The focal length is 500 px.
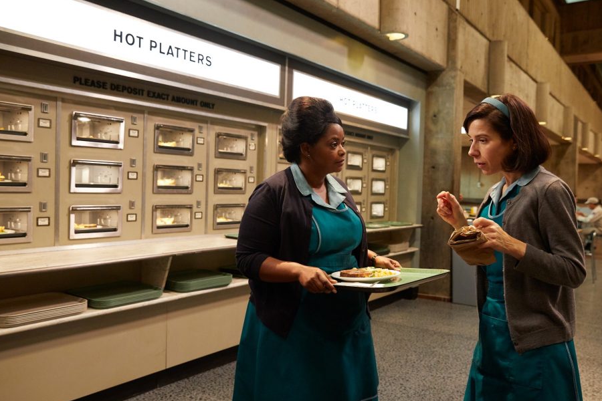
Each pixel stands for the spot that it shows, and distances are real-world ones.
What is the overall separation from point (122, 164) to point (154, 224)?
601 mm

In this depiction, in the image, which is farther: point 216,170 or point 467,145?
point 467,145

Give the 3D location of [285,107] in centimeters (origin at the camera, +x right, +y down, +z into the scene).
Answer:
(-15, -94, 513)

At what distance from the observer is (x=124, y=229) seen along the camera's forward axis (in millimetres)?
4025

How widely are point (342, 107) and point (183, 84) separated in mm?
2434

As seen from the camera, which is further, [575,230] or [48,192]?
[48,192]

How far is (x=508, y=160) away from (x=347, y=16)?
3895mm

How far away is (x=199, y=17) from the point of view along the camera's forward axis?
4096 mm

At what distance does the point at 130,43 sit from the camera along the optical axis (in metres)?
3.72

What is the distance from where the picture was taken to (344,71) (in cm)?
583

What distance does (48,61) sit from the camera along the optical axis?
11.1 ft

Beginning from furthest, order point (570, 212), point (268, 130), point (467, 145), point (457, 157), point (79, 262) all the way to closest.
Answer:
point (467, 145), point (457, 157), point (268, 130), point (79, 262), point (570, 212)

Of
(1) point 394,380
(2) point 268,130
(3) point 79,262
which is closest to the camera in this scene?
(3) point 79,262

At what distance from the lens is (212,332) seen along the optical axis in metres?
4.23

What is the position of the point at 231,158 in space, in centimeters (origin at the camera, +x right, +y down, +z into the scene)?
(-67, -40, 489)

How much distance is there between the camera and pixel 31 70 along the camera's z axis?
3395mm

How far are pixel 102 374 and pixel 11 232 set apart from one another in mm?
1118

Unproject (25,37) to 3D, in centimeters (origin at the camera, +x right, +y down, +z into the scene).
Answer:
(-168, -100, 314)

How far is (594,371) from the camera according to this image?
14.7 feet

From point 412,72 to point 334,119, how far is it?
5.57 meters

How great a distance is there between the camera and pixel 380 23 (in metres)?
5.79

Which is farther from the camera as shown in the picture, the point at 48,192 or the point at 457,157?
the point at 457,157

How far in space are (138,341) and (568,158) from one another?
14850mm
